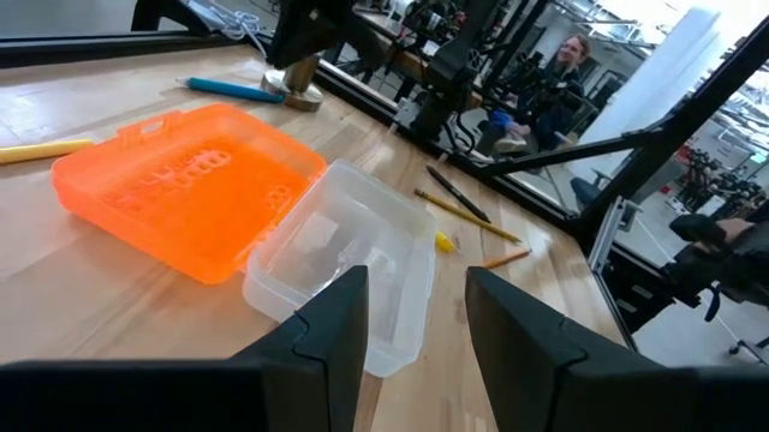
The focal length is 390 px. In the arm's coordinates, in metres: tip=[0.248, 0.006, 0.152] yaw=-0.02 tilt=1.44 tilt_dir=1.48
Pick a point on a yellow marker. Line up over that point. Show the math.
Yellow marker: at (19, 154)
Spot straight below the gripper: below the image
Offset right in the image ≈ -0.234 m
Offset up in the image ≈ 0.176 m
Image right, in the arm's axes = (cos(yaw), sin(yaw)) = (cos(-0.02), sin(-0.02)) = (1.000, -0.020)
Image up, in the arm's axes = (-sin(yaw), cos(yaw)) = (0.020, 1.000)
Move = offset right * image right + offset up * image up = -0.234 * (1.000, -0.020) + 0.176 * (0.020, 1.000) = (-0.230, 0.181) m
Target = tip + move = (0.248, 0.006) + (-0.230, 0.181) = (0.018, 0.187) m
Distance to move = sqrt((-0.230)^2 + 0.181^2) = 0.293 m
Already lined up (within 0.02 m)? 0.293 >= 0.02, so no
